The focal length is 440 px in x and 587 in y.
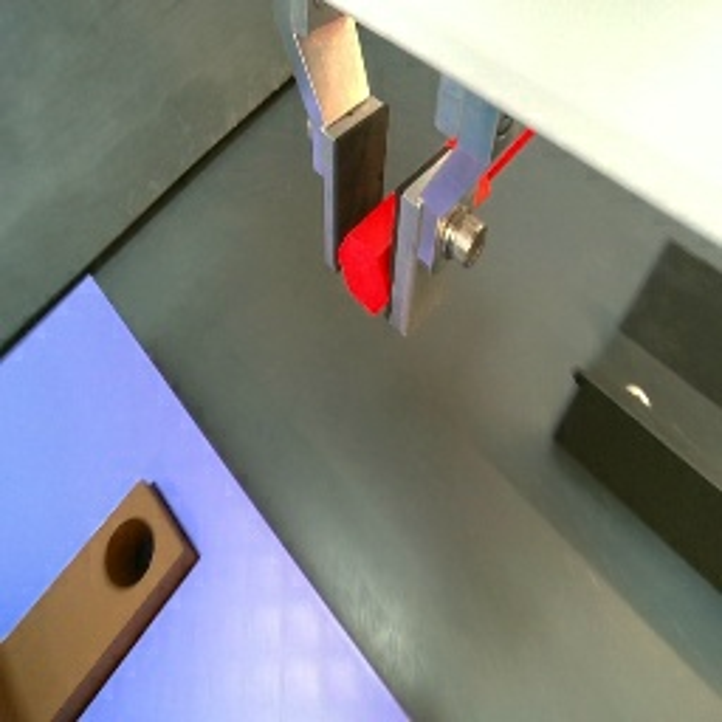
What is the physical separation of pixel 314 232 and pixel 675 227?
0.217 m

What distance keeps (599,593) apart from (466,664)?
6.3 cm

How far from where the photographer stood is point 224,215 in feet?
1.002

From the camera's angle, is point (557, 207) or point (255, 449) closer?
point (255, 449)

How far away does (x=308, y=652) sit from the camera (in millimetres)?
146

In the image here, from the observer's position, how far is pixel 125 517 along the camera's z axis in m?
0.162

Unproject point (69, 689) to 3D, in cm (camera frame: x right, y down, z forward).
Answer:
(-9.2, 7.9, 14.1)

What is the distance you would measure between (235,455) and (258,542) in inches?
3.13

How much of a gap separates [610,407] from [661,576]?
2.59 inches

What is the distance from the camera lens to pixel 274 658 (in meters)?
0.147

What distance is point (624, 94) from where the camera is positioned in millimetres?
60

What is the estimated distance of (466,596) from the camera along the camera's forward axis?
196mm

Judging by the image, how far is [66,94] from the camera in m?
0.280

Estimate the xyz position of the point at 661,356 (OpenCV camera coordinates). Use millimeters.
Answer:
(154, -3, 218)

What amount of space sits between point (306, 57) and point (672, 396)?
0.205m

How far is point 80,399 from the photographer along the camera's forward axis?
19.6cm

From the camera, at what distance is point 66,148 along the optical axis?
28.2cm

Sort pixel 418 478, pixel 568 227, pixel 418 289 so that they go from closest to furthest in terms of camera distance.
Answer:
pixel 418 289, pixel 418 478, pixel 568 227

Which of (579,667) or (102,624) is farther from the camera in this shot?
(579,667)

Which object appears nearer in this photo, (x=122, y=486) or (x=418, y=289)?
(x=418, y=289)

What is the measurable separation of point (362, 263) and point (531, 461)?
12.6 cm

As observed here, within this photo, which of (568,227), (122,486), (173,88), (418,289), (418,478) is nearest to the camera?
(418,289)

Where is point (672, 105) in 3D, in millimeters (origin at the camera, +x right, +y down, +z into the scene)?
(42, -25, 57)
